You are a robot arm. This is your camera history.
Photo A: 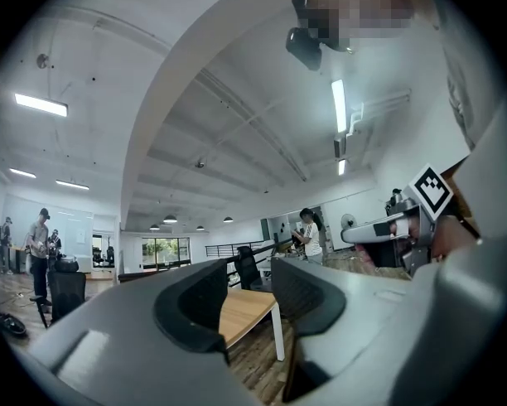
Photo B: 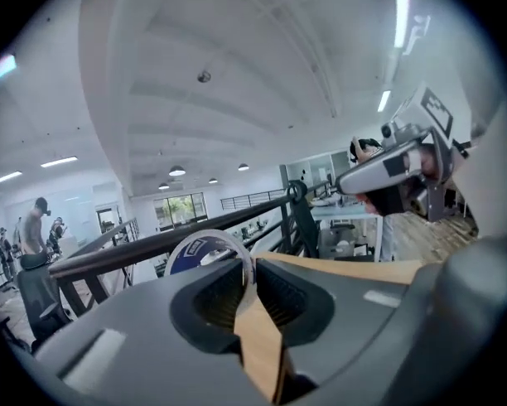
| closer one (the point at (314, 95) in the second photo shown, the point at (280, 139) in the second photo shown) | the point at (314, 95) in the second photo shown |
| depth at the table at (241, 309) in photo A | 0.78 m |
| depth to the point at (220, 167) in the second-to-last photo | 4.25 m |
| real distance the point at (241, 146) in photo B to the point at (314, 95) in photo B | 4.15 m |
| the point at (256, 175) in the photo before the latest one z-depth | 5.22 m |
